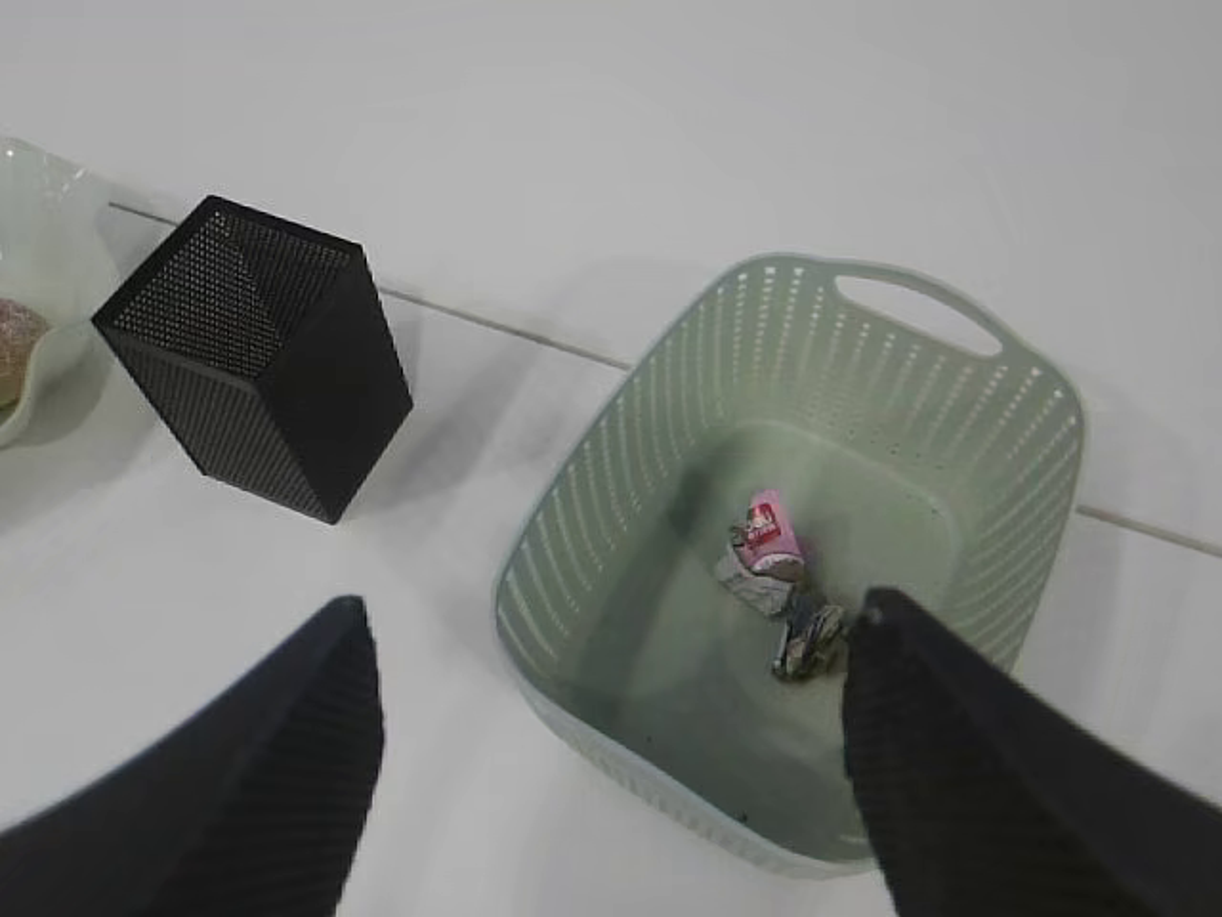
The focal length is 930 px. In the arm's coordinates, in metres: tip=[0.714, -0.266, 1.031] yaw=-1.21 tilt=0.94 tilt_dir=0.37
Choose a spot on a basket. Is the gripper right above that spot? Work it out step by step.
Basket: pixel (631, 480)
Where the gripper would land: (602, 835)
Gap right in the image ≈ 0.013 m
Gap up in the image ≈ 0.131 m
Image right, in the arm's axes = (cos(yaw), sin(yaw)) = (cos(-1.21), sin(-1.21)) = (0.353, -0.936)
Image up, in the arm's axes = (-sin(yaw), cos(yaw)) = (0.936, 0.353)
Move = gap right * image right + gap up * image up = 0.013 * (0.353, -0.936) + 0.131 * (0.936, 0.353) = (0.127, 0.034) m
New position = tip + move = (0.714, -0.266) + (0.127, 0.034) = (0.841, -0.232) m
Length of the move = sqrt(0.127^2 + 0.034^2) = 0.131 m
Lined up (within 0.02 m)? 0.131 >= 0.02, so no
